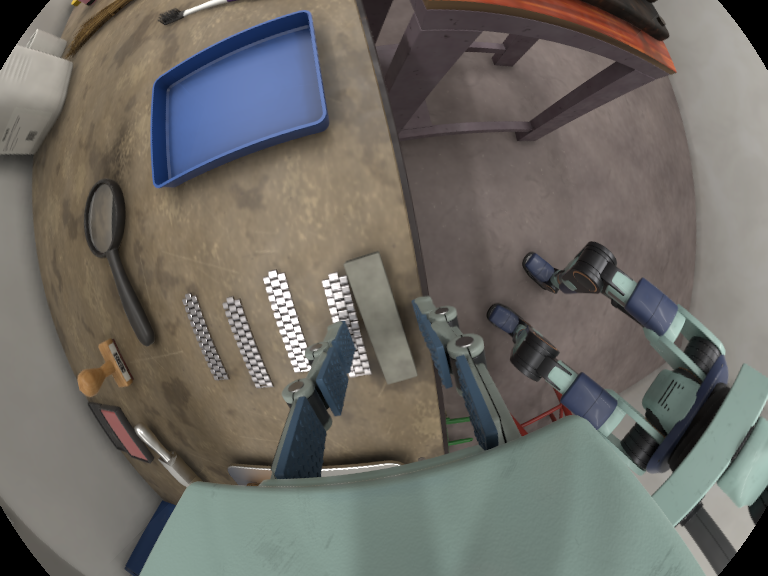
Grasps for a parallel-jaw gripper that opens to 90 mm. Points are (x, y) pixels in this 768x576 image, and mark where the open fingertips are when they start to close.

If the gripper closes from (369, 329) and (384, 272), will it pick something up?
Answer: No

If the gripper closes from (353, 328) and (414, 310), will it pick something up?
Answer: Yes

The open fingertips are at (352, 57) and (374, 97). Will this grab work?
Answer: No

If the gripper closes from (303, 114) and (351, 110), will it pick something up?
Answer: Yes

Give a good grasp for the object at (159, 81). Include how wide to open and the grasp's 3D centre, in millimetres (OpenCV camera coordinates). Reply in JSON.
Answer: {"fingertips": [[213, 144], [231, 185]], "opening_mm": 41, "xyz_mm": [-122, -93, 160]}

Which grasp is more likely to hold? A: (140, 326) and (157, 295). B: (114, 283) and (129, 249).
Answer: B

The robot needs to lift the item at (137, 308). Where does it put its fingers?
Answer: [[112, 279], [136, 262]]

